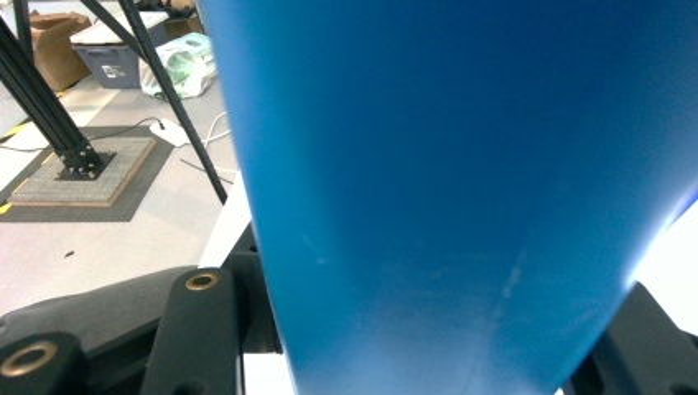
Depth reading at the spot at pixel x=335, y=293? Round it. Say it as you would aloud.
Six centimetres.
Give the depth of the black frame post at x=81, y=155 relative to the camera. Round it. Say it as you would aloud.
One hundred forty-six centimetres.
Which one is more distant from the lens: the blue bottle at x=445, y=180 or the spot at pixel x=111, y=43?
The spot at pixel x=111, y=43.
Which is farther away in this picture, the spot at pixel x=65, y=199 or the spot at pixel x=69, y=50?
The spot at pixel x=69, y=50.
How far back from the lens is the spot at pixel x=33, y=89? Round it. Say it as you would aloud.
One hundred twenty-nine centimetres.
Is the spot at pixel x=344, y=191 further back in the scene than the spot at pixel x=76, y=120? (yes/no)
No.
